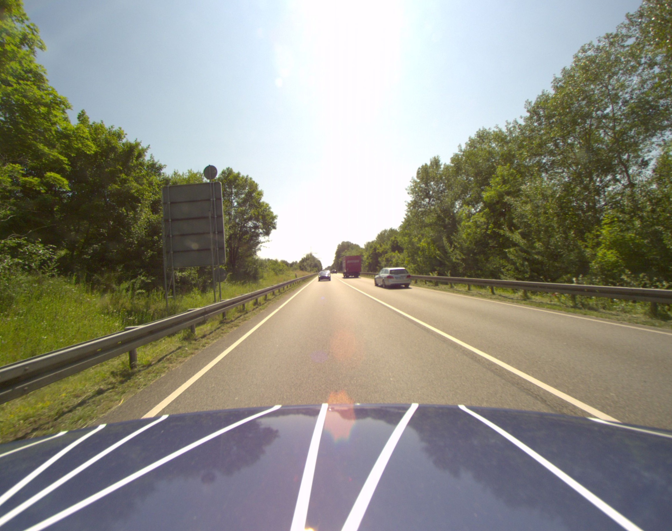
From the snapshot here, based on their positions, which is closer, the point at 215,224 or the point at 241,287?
the point at 215,224

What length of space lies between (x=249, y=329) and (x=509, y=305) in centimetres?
959

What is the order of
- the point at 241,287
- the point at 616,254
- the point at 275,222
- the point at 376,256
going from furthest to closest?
1. the point at 376,256
2. the point at 275,222
3. the point at 241,287
4. the point at 616,254

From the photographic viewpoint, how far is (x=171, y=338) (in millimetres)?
4805

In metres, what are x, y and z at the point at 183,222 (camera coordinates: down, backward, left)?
(-1.74, -10.70, 6.29)

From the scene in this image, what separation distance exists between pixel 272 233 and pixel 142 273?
1894 cm

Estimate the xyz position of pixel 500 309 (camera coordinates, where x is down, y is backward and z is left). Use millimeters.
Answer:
(1567, -9595, -5756)

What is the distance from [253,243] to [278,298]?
14.3m

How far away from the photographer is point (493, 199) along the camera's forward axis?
18355 millimetres

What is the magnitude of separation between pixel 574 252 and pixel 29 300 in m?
20.5

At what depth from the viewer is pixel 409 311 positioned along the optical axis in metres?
9.84

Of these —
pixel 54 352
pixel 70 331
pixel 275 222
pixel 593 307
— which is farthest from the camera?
pixel 275 222

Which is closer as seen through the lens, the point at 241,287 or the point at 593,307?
the point at 593,307

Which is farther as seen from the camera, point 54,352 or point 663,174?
point 663,174

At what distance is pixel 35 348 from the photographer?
5.03 meters

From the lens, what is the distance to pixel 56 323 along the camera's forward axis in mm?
6567

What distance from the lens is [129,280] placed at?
10425 mm

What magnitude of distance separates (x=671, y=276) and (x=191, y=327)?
1605 cm

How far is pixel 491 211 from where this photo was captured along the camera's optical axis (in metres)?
18.7

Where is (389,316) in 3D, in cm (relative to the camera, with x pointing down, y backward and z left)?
(173, -905, -176)

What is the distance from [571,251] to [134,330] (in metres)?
18.1

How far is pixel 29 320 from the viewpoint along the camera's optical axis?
5972 millimetres

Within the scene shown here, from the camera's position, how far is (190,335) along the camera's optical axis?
6159mm
